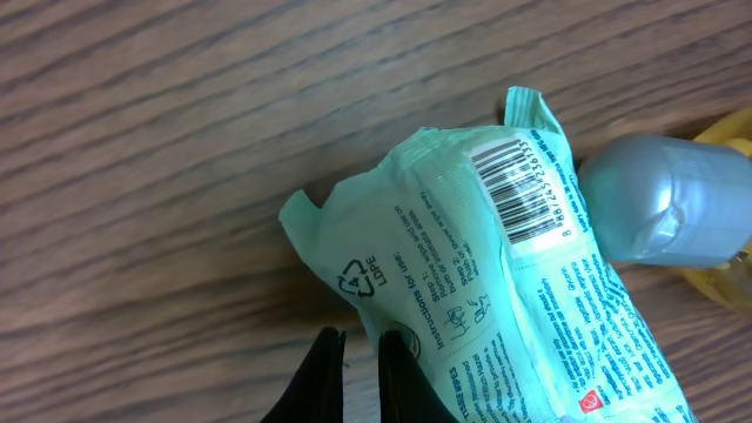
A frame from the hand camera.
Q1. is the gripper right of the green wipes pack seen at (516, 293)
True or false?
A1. false

